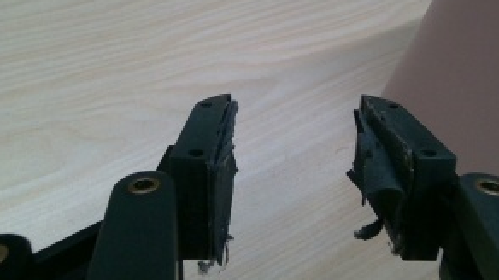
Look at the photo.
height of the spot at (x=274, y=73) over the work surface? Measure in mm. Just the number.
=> 0
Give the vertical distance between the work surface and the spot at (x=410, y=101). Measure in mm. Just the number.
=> 52
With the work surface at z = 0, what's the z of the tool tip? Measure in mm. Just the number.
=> 78
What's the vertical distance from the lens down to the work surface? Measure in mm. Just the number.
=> 169
